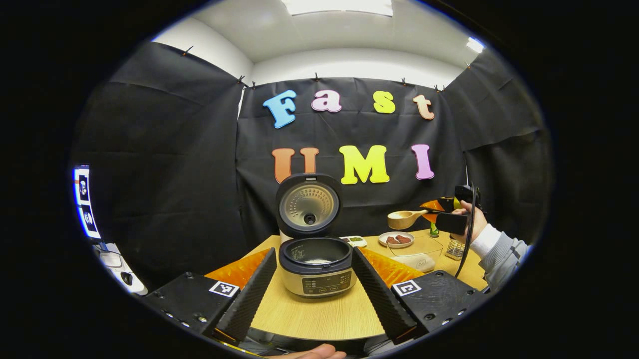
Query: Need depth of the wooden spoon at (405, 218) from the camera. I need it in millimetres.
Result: 361 millimetres.
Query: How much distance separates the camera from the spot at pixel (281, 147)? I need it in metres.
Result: 1.051 metres.
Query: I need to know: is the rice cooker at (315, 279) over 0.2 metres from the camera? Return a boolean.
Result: True
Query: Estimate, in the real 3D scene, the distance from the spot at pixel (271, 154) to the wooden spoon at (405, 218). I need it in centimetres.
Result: 93.4 centimetres.
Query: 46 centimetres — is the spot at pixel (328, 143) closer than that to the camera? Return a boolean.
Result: False
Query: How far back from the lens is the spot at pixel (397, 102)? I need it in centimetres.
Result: 102.2 centimetres.
